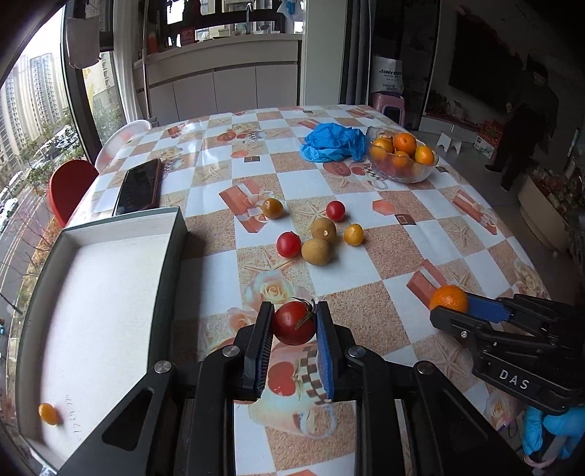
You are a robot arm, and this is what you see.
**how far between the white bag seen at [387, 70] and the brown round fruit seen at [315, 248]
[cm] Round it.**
177

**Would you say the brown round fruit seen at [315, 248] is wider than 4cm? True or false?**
False.

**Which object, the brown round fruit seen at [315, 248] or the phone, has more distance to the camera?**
phone

